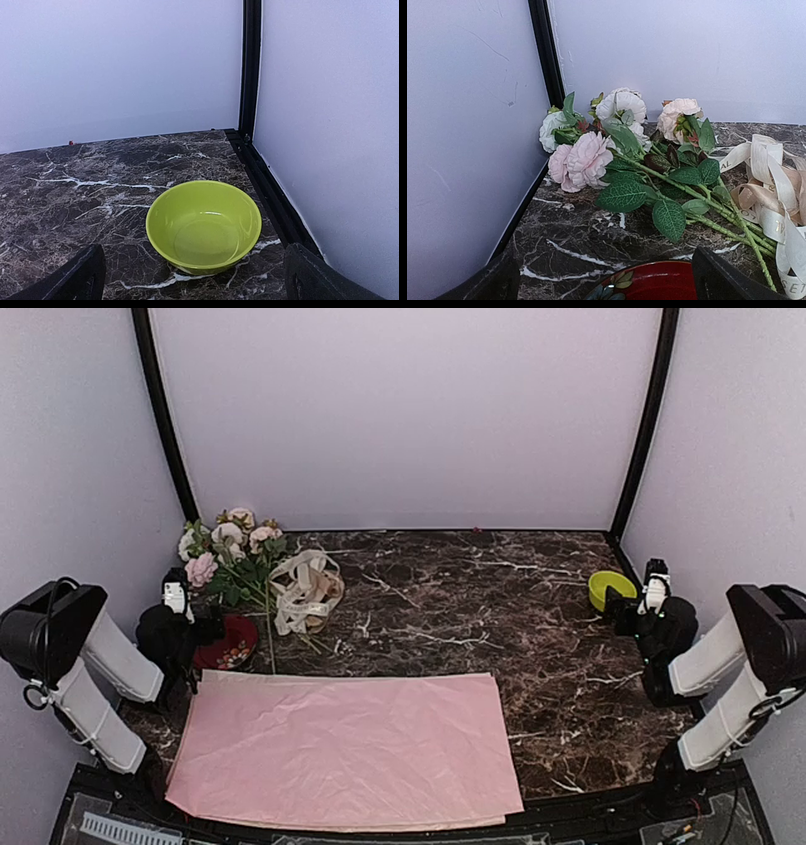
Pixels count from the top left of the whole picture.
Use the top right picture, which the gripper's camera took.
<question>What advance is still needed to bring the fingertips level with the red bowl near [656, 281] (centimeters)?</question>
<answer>The red bowl near [656, 281] is 4.0 cm ahead.</answer>
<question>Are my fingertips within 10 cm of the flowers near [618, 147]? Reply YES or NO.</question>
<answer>NO.</answer>
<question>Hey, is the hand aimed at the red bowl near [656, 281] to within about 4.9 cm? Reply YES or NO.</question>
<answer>NO.</answer>
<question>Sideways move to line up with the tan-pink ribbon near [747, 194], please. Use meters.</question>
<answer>0.149 m to the right or so.</answer>
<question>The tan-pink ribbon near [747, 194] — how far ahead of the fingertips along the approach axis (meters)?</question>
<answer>0.088 m.</answer>
